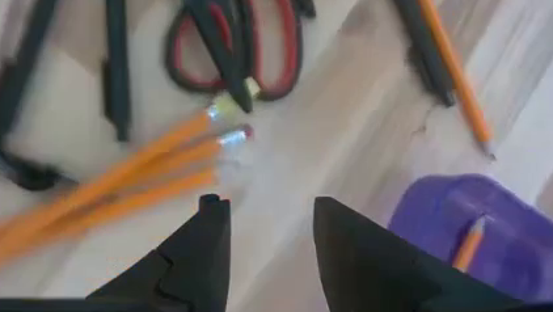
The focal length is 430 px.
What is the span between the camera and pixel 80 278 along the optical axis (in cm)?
20.5

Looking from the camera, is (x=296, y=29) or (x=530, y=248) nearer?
(x=296, y=29)

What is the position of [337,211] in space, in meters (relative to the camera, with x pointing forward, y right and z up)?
(0.098, 0.013, -0.012)

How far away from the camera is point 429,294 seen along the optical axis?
0.063m

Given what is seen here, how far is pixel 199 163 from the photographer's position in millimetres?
222

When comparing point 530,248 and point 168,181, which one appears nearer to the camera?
point 168,181

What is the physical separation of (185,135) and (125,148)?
3.1 centimetres

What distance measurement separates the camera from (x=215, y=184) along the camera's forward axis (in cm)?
22.6

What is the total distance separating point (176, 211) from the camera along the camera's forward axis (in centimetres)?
22.0

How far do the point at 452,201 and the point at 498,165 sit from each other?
0.047 meters

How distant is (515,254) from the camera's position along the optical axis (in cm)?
28.8

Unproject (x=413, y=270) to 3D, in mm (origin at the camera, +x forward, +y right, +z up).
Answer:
(70, 21, -18)

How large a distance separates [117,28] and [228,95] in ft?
0.215

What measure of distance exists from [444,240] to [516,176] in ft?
0.222

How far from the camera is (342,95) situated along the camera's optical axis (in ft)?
0.814

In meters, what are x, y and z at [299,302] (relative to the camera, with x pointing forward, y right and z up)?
(0.245, 0.012, -0.082)

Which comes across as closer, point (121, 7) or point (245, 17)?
point (121, 7)

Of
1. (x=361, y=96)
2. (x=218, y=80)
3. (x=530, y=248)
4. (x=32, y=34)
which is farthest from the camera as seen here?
(x=530, y=248)

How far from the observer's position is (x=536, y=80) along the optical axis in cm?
29.3

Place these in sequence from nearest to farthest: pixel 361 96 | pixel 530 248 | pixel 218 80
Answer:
1. pixel 218 80
2. pixel 361 96
3. pixel 530 248

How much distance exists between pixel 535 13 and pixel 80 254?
12.34 inches

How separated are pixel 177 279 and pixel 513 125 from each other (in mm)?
282

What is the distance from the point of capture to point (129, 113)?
0.206 m
